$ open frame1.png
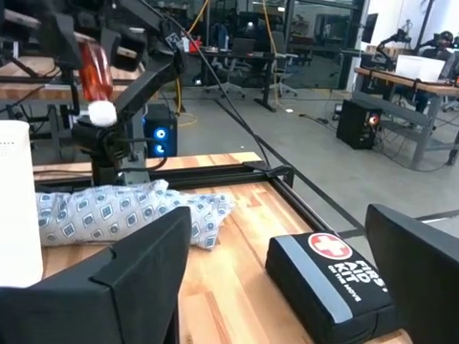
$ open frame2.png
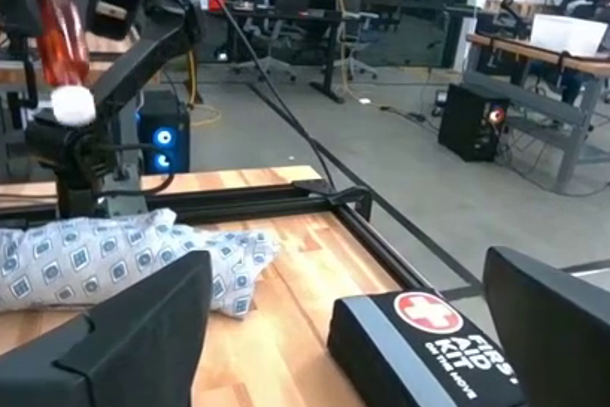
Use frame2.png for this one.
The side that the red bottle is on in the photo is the left.
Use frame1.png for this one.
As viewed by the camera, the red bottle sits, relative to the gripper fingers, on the left.
